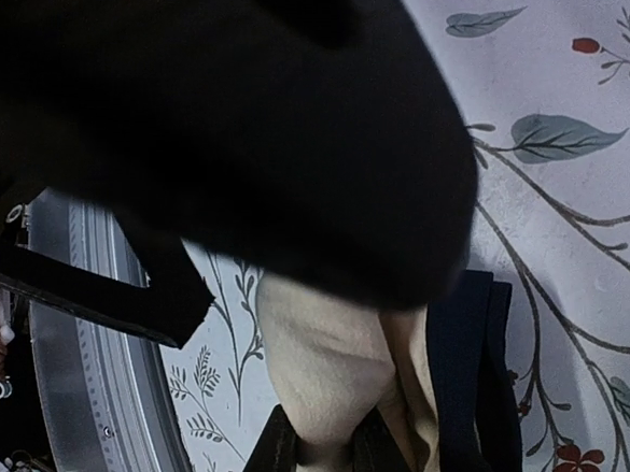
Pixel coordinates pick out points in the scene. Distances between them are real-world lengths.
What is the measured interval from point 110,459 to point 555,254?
355mm

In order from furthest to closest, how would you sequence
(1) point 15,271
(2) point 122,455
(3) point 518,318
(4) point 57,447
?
(4) point 57,447
(2) point 122,455
(3) point 518,318
(1) point 15,271

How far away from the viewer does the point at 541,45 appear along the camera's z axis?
0.08 meters

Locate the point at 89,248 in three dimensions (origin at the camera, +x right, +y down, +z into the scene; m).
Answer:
(-0.202, 0.012, 0.287)

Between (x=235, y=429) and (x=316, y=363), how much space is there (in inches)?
3.99

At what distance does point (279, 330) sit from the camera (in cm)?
7.8

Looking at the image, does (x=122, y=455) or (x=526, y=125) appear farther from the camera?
(x=122, y=455)

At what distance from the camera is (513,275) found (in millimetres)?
85

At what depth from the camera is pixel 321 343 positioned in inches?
2.97

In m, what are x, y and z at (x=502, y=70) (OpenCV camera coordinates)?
(0.054, -0.048, 0.089)

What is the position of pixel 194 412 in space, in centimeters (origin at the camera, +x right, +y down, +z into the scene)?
(-6.3, 9.2, 16.9)

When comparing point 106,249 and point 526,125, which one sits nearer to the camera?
point 526,125

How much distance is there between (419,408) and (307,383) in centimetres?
3.3

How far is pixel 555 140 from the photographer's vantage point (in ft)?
0.26

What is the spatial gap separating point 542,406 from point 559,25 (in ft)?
0.35

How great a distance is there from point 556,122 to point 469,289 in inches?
2.01

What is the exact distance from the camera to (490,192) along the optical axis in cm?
9.1

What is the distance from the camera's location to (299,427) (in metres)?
0.07

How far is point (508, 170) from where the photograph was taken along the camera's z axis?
8.8cm

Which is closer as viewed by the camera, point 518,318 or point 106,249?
point 518,318

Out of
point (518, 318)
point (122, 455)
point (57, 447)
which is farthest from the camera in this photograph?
point (57, 447)

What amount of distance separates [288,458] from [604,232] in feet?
0.29

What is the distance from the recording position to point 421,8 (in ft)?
0.35
